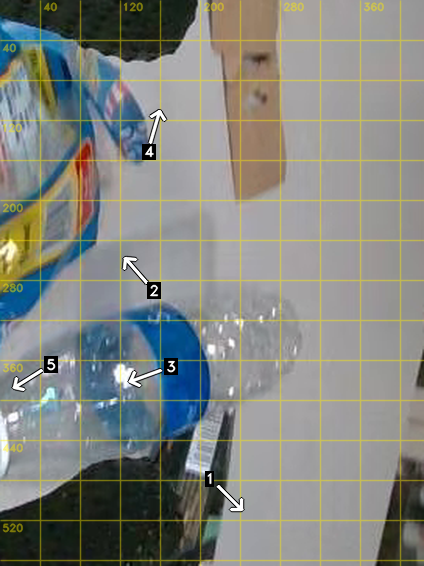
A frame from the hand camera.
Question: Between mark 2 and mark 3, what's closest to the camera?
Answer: mark 3

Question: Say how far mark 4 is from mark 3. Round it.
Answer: 12 centimetres

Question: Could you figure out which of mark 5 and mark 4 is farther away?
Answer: mark 4

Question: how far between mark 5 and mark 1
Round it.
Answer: 20 centimetres

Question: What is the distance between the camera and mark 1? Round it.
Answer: 35 centimetres

